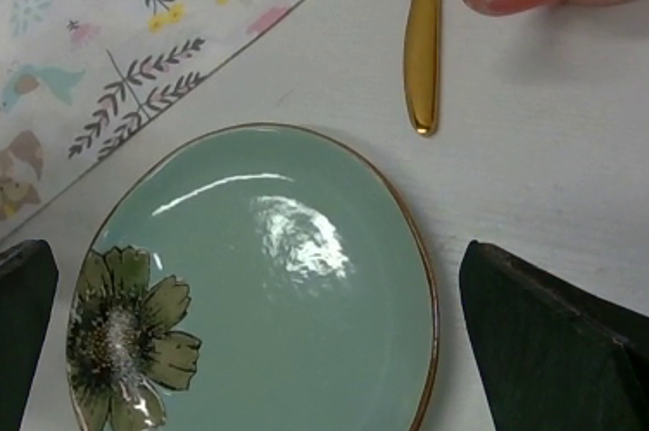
Q1. From the camera's view, if the gripper moved a little rightward, would the space between it and the gold utensil handle at 425,11 get smaller or larger?
1) larger
2) smaller
A1. 2

Q2. If this photo were flipped left-to-right, on which side would the gold utensil handle at 425,11 appear, left or right?
1) right
2) left
A2. 2

